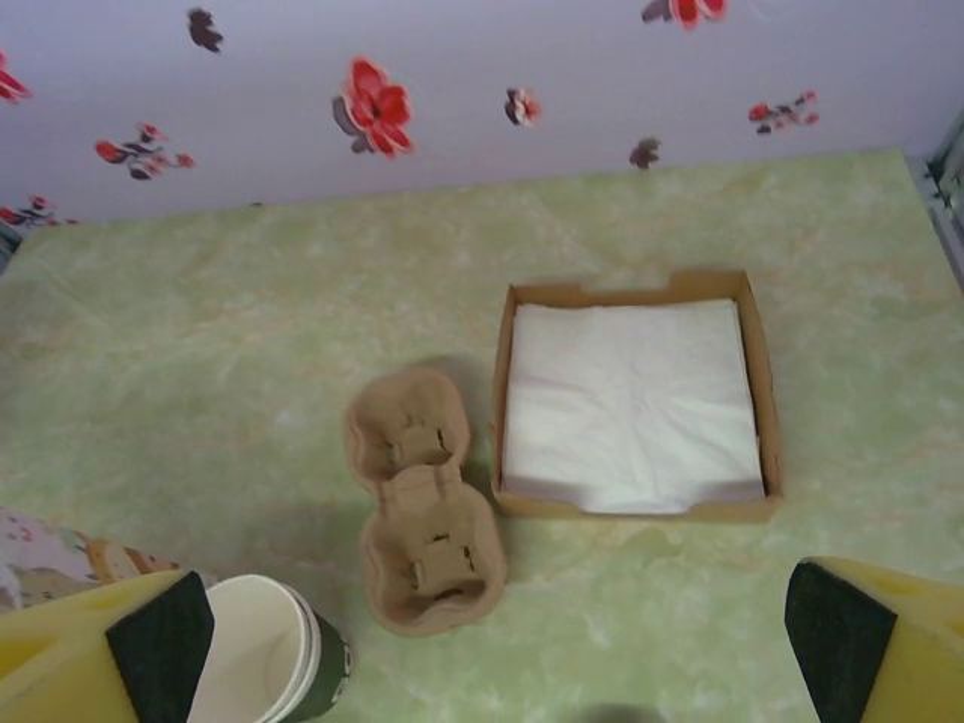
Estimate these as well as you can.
1. Which side of the frame should the arm head for if it wants to touch the lidless cup: left or right?
left
2. Would pushing the lidless cup away from the cardboard cup carrier send it rightward in this image?
no
3. Turn the image upside down: which of the lidless cup or the cardboard cup carrier would now appear lower?
the cardboard cup carrier
4. Reading the image from its top edge downward, does the cardboard cup carrier come before the lidless cup?
yes
5. Poking the napkin tray at x=771, y=437 so it moves away from the image's vertical centre line: right or left side?
left
